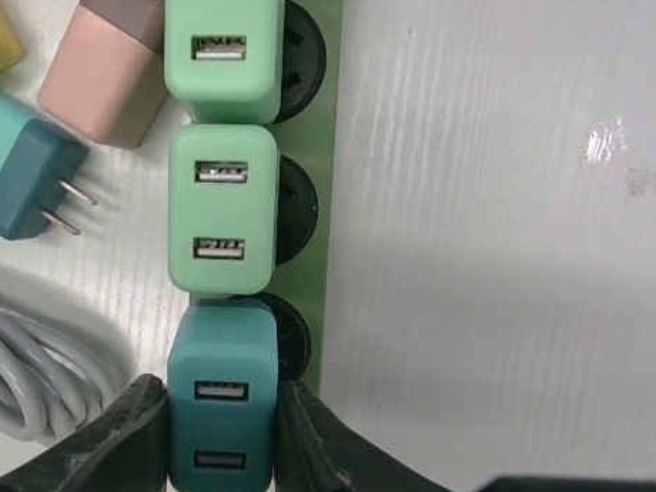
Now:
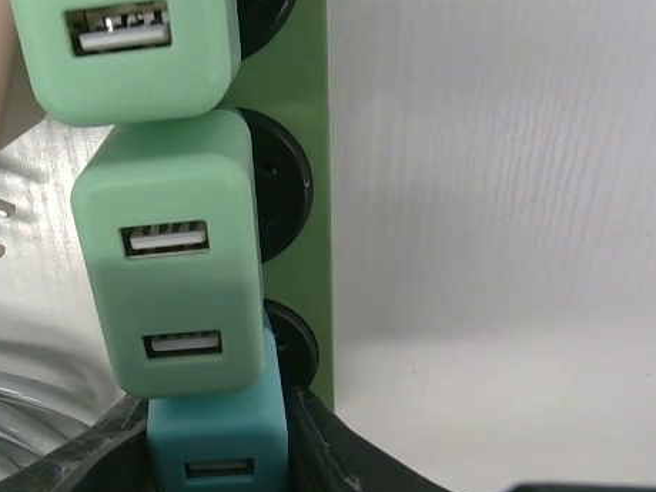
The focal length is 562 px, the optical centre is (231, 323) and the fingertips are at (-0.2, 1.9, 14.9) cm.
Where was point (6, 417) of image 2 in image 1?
[47, 363]
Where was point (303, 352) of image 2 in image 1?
[298, 344]
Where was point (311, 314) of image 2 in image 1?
[308, 313]
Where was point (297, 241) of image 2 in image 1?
[303, 252]
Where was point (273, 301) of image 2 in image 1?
[279, 298]
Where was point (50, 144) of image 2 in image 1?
[131, 172]
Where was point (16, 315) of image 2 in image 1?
[67, 298]
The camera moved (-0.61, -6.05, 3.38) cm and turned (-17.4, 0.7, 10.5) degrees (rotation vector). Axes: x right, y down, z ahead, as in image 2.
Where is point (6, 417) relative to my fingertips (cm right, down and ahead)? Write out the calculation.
Match in image 1: (47, 363)
Lens distortion: small
Without the rotation = (47, 363) rotated by (17.4, -0.7, -10.5) degrees = (31, 225)
Shift in y = 225 - 417 = -192 px
Pixels from centre = 225 - 323 = -98 px
Depth = (focal length * move down - pixels from centre * move ahead) / shift = (562 * (-6.05) - (-98) * 3.38) / (-192) = (-3400.1 - (-331.24)) / (-192) = -3068.86 / (-192) = 16.0 cm
Right of the camera = (x - centre x) * depth / focal length = (6 - 231) * 16.0 / 562 = -6.4 cm
Down from the camera = (y - centre y) * depth / focal length = (417 - 323) * 16.0 / 562 = 2.7 cm
From the fingertips = (right, down, depth) - fingertips = (-6.4, 2.7, 16.0) - (-0.2, 1.9, 14.9) = (-6.2, 0.8, 1.1) cm
Between the fingers? no
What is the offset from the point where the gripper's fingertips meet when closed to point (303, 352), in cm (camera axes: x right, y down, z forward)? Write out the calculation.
Match in image 1: (298, 344)
Lens distortion: small
Without the rotation = (298, 344) rotated by (17.4, -0.7, -10.5) degrees = (280, 158)
Shift in y = 158 - 352 = -194 px
Pixels from centre = 158 - 323 = -165 px
Depth = (focal length * move down - pixels from centre * move ahead) / shift = (562 * (-6.05) - (-165) * 3.38) / (-194) = (-3400.1 - (-557.7)) / (-194) = -2842.4 / (-194) = 14.7 cm
Right of the camera = (x - centre x) * depth / focal length = (303 - 231) * 14.7 / 562 = 1.9 cm
Down from the camera = (y - centre y) * depth / focal length = (352 - 323) * 14.7 / 562 = 0.8 cm
From the fingertips = (right, down, depth) - fingertips = (1.9, 0.8, 14.7) - (-0.2, 1.9, 14.9) = (2.1, -1.1, -0.2) cm
Between the fingers? maybe
